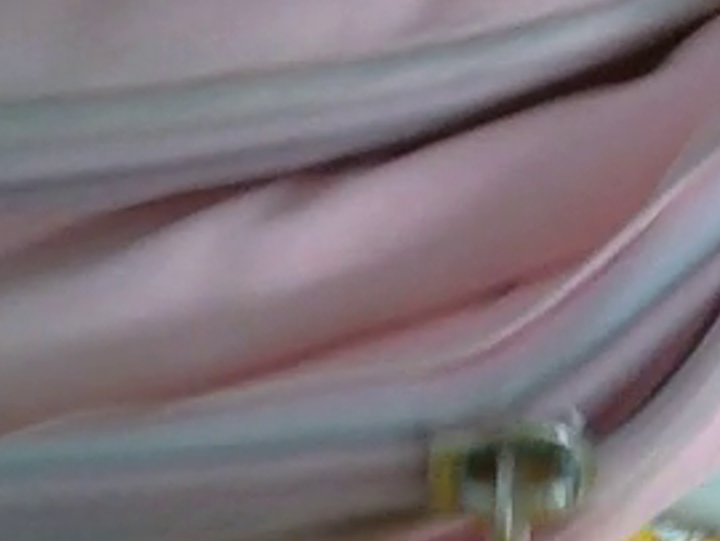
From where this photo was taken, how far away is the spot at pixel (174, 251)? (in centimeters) 16.9cm
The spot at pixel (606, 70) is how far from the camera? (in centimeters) 17.9cm
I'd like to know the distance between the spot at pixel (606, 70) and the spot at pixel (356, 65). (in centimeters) 4.3cm
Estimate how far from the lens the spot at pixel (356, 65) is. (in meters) 0.176m
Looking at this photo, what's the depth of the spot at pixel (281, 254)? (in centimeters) 16.7cm
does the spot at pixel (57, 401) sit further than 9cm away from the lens yep
